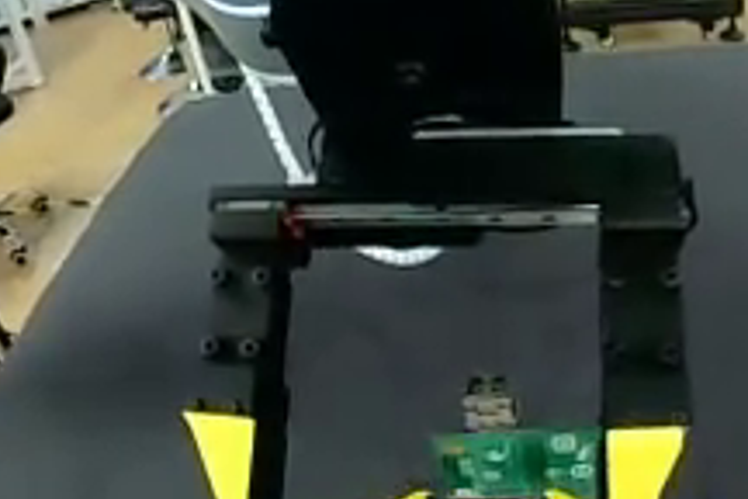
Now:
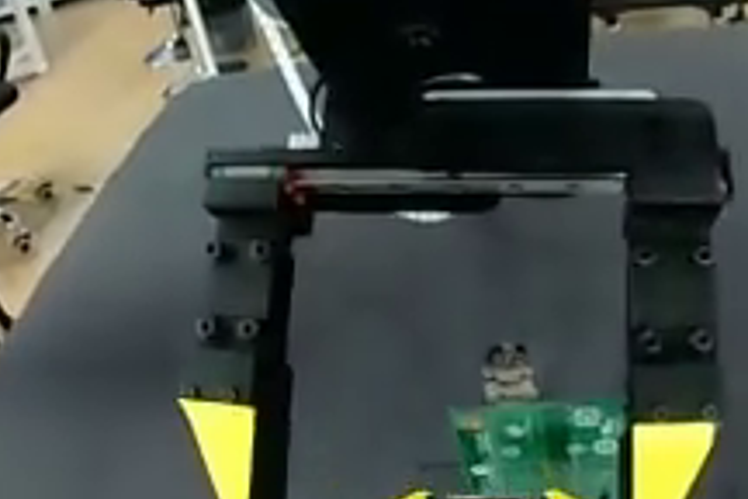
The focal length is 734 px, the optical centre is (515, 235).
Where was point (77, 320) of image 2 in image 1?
[78, 337]
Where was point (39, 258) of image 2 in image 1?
[37, 273]
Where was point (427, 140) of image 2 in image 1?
[417, 175]
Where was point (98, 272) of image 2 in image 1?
[97, 288]
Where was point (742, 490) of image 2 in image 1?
out of view
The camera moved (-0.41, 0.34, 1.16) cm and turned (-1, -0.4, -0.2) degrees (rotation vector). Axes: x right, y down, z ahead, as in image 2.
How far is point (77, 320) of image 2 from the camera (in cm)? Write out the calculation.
Same point in image 1: (78, 337)
Lens distortion: too large to triangulate
Depth ≈ 46.9 cm
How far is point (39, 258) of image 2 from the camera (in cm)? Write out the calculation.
Same point in image 1: (37, 273)
Lens distortion: too large to triangulate
Depth ≈ 190.1 cm
